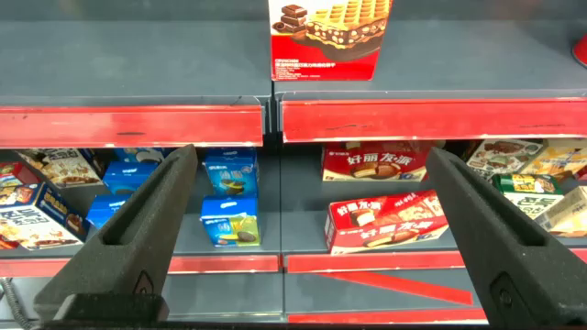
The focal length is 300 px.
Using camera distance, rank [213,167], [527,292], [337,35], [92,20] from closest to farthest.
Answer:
[527,292] < [337,35] < [92,20] < [213,167]

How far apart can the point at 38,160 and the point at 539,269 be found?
79.7cm

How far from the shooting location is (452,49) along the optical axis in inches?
13.22

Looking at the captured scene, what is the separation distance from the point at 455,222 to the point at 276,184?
0.620 meters

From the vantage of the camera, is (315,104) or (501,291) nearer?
(501,291)

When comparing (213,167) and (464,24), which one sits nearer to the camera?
(464,24)

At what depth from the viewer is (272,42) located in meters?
0.261

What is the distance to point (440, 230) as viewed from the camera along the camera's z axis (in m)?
0.602

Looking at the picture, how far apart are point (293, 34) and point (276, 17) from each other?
0.021 meters

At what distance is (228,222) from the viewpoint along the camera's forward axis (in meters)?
0.549

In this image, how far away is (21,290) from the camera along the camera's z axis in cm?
81.0

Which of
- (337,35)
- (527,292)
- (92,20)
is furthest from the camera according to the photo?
(92,20)

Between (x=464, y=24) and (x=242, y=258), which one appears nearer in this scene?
(x=464, y=24)

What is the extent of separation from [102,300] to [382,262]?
0.646 metres

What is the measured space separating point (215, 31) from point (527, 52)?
1.173 feet

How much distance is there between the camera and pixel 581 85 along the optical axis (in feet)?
0.989

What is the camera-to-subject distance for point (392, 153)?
642 mm

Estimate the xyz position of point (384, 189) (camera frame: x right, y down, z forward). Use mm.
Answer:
(219, 58, 706)

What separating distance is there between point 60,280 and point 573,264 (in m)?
0.120

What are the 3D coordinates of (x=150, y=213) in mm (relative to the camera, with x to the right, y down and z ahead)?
(-40, 14, 85)

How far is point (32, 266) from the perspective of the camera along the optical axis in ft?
1.953

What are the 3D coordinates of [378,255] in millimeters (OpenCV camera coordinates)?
(181, 191, 628)

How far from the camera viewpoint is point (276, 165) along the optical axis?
29.43 inches
